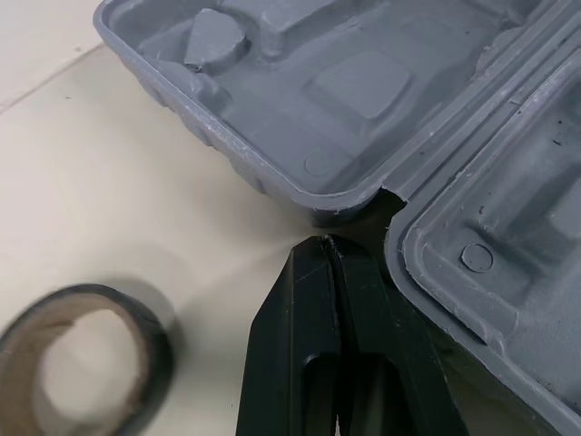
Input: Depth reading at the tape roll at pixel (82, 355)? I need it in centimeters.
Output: ~9.3cm
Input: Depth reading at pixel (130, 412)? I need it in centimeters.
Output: ~8.6cm
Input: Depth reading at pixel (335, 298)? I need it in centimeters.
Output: ~6.9cm
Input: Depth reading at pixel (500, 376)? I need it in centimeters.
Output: ~6.7cm
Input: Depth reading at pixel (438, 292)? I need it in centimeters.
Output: ~7.3cm
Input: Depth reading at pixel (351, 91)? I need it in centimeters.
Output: ~11.9cm
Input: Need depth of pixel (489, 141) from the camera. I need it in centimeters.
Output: ~9.0cm
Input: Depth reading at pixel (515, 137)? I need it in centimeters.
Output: ~9.5cm
